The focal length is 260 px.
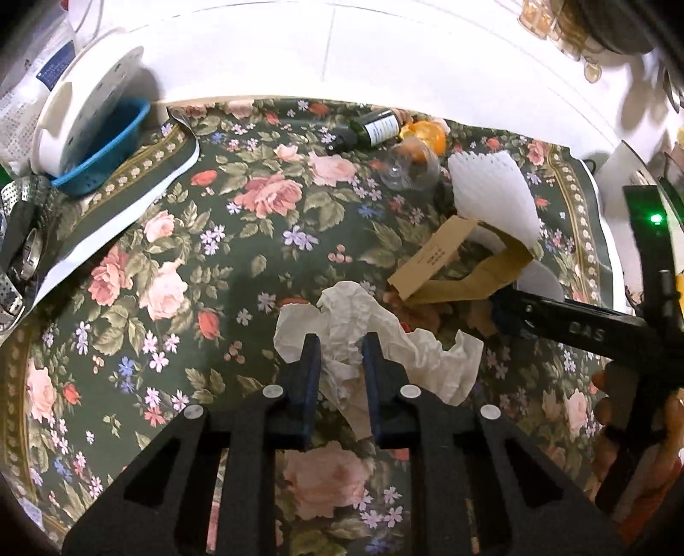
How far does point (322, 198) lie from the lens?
0.240m

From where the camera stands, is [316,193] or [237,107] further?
[237,107]

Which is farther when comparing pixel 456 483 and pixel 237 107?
pixel 237 107

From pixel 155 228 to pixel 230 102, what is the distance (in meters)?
0.197

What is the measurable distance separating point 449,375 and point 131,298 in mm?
231

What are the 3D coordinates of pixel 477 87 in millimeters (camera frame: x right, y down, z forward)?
(184, -258, 255)

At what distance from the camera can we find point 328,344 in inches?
4.92

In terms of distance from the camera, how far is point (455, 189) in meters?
0.220

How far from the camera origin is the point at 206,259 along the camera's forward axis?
0.622 ft

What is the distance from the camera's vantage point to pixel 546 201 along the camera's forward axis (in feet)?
0.971

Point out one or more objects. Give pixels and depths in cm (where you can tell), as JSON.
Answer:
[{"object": "dark bottle", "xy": [372, 128], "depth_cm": 26.1}, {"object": "crumpled white tissue", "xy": [342, 317], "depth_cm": 13.5}, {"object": "flattened brown carton", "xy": [432, 265], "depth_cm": 18.1}, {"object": "dark green floral cloth", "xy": [180, 265], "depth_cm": 18.2}, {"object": "blue basket", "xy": [98, 154]}]

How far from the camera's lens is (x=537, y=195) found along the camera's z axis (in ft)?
1.008

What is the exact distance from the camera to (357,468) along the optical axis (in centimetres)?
13.7

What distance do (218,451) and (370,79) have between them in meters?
0.374

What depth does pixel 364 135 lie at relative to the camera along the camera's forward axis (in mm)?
264

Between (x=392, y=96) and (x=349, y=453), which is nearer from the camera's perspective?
(x=349, y=453)

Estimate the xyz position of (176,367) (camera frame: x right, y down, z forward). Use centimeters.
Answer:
(-11.4, 6.2, 14.6)

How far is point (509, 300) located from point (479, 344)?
6.8 cm
